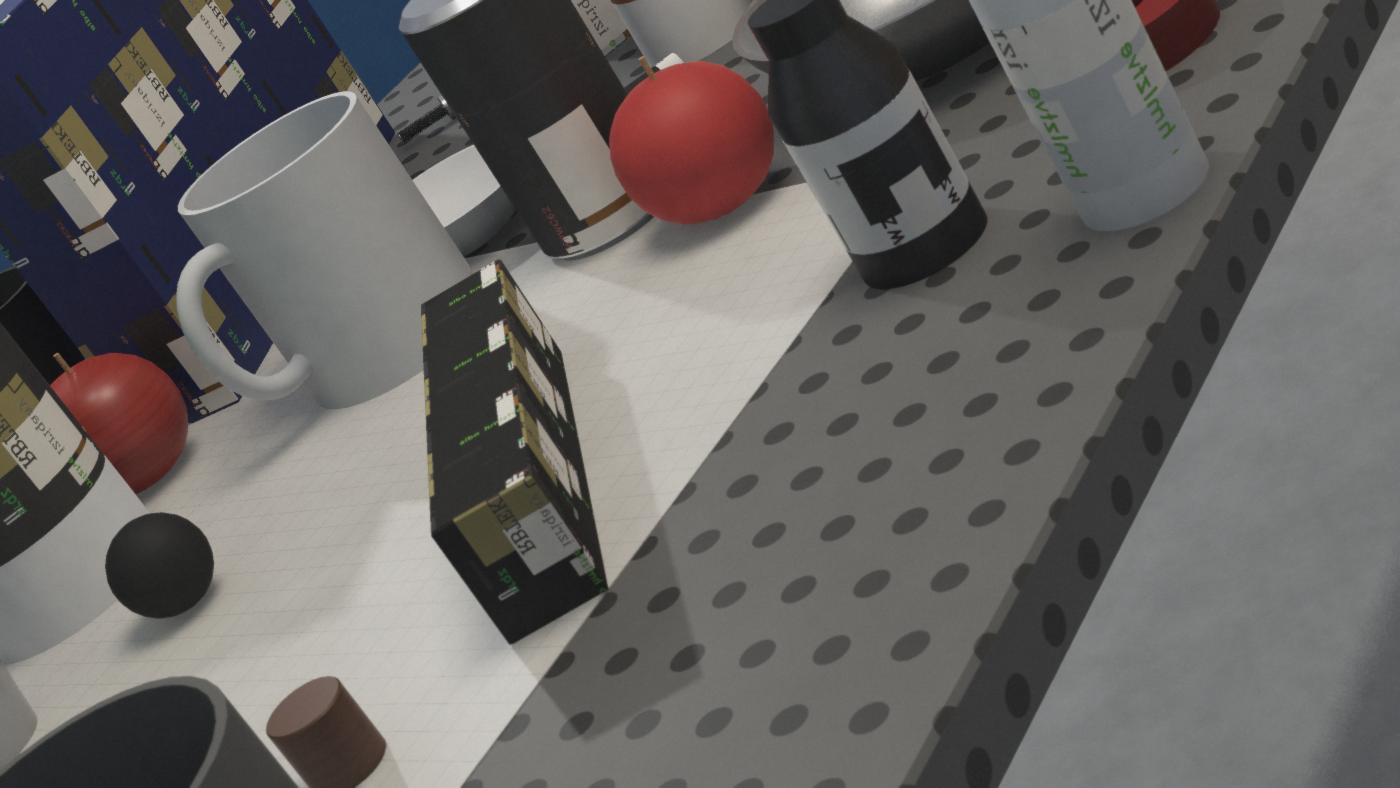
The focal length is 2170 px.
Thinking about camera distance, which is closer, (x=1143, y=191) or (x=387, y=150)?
(x=1143, y=191)

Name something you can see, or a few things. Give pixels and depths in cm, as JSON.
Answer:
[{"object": "ball", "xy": [159, 565], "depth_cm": 79.6}, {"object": "cylinder", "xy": [326, 735], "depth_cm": 63.6}]

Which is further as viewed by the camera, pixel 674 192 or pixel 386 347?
pixel 386 347

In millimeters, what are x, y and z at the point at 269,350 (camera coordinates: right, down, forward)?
(-204, -21, 1028)

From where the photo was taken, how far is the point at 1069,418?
1.992 ft

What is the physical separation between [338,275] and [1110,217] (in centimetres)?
33.8

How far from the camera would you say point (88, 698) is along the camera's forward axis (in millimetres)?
801

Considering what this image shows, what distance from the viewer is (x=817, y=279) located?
771mm

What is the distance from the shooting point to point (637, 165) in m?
0.840

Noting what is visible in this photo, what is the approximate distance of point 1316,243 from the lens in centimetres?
190.5

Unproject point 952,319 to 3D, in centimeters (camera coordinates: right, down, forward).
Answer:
(8.1, -2.4, 69.3)

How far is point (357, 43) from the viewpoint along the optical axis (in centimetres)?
368.3

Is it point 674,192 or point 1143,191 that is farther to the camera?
point 674,192

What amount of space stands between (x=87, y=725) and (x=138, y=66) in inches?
21.76

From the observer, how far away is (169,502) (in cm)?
92.8

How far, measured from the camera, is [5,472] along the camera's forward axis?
0.837 metres

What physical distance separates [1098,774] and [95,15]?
0.852 metres

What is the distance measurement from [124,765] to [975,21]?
17.88 inches
